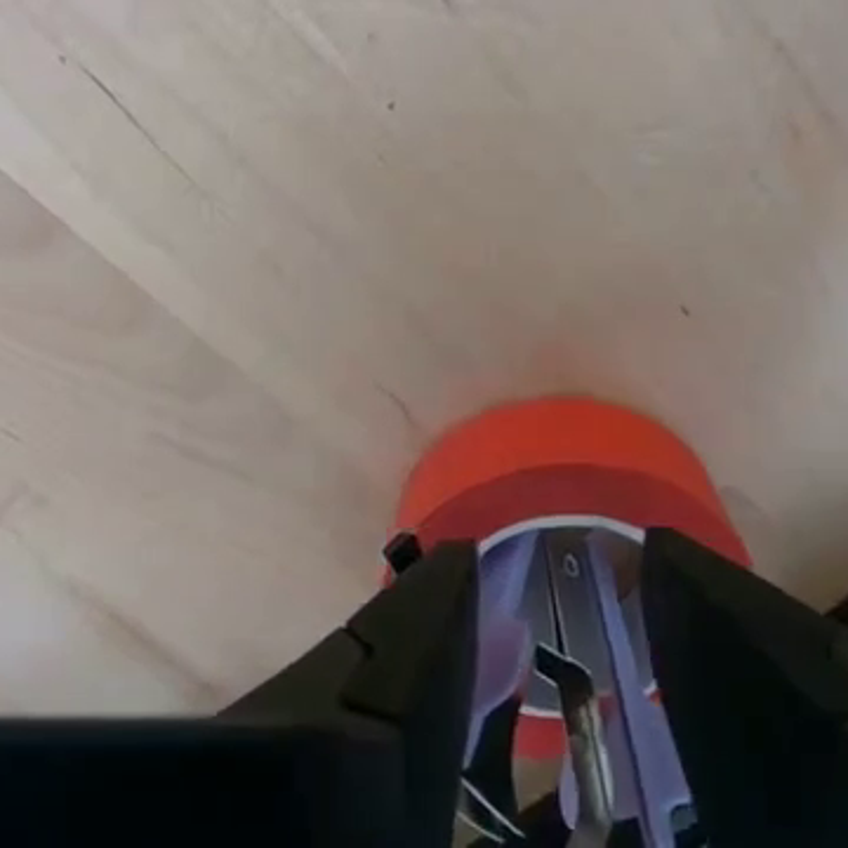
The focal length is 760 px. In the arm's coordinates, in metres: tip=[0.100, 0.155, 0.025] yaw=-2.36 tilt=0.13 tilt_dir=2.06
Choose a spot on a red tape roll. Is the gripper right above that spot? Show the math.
Red tape roll: at (552, 474)
Where the gripper would land: (554, 537)
Error right in the image ≈ -0.001 m
Error up in the image ≈ 0.009 m
Image right, in the arm's axes = (cos(yaw), sin(yaw)) = (cos(-2.36), sin(-2.36)) = (-0.710, -0.704)
Image up, in the arm's axes = (-sin(yaw), cos(yaw)) = (0.704, -0.710)
Move = error right * image right + error up * image up = -0.001 * (-0.710, -0.704) + 0.009 * (0.704, -0.710) = (0.007, -0.006) m
Target = tip + move = (0.100, 0.155) + (0.007, -0.006) = (0.107, 0.149) m
Length of the move = sqrt(0.007^2 + (-0.006)^2) = 0.009 m
Lined up (within 0.02 m)? 0.009 < 0.02, so yes
